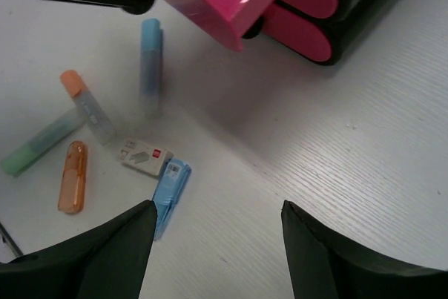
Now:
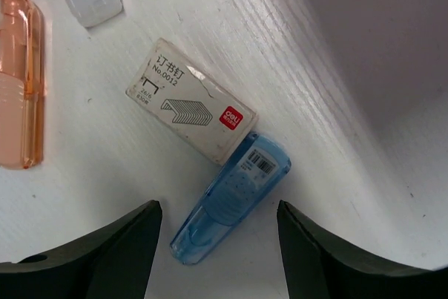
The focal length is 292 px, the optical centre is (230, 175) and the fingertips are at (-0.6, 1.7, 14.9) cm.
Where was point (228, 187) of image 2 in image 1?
[163, 185]
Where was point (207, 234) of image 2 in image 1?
[158, 214]
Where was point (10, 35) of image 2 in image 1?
[74, 155]
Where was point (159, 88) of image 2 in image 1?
[128, 152]
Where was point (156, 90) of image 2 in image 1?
[127, 153]
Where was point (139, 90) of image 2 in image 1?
[120, 155]
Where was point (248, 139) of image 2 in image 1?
[166, 162]
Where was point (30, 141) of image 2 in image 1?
[77, 196]
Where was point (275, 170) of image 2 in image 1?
[180, 169]
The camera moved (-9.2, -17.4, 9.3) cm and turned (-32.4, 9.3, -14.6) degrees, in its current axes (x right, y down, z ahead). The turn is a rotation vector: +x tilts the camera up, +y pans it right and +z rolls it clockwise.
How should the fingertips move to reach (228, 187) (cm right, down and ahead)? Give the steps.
Same point in image 1: (163, 185)
Lens distortion: small
Without the rotation = (163, 185) rotated by (32.4, -9.3, 14.6) degrees = (116, -31)
Disparity in y = -31 − 187 = -218 px
Pixels from centre = -31 − 175 = -206 px
Depth = (focal length × move down − pixels from centre × move ahead) / disparity = (292 × (-17.4) − (-206) × 9.3) / (-218) = (-5080.8 − (-1915.8)) / (-218) = -3165 / (-218) = 14.5 cm
Right of the camera = (x − centre x) × depth / focal length = (228 − 230) × 14.5 / 292 = -0.1 cm
Down from the camera = (y − centre y) × depth / focal length = (187 − 175) × 14.5 / 292 = 0.6 cm
Offset = (right, down, depth) − fingertips = (-0.1, 0.6, 14.5) − (-0.6, 1.7, 14.9) = (0.5, -1.1, -0.4) cm
Between the fingers? maybe
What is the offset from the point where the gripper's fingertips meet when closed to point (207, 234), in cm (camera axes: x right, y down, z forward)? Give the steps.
Same point in image 1: (158, 214)
Lens distortion: small
Without the rotation = (158, 214) rotated by (32.4, -9.3, 14.6) degrees = (107, 7)
Disparity in y = 7 − 234 = -227 px
Pixels from centre = 7 − 175 = -168 px
Depth = (focal length × move down − pixels from centre × move ahead) / disparity = (292 × (-17.4) − (-168) × 9.3) / (-227) = (-5080.8 − (-1562.4)) / (-227) = -3518.4 / (-227) = 15.5 cm
Right of the camera = (x − centre x) × depth / focal length = (207 − 230) × 15.5 / 292 = -1.2 cm
Down from the camera = (y − centre y) × depth / focal length = (234 − 175) × 15.5 / 292 = 3.1 cm
Offset = (right, down, depth) − fingertips = (-1.2, 3.1, 15.5) − (-0.6, 1.7, 14.9) = (-0.6, 1.4, 0.6) cm
Between the fingers? maybe
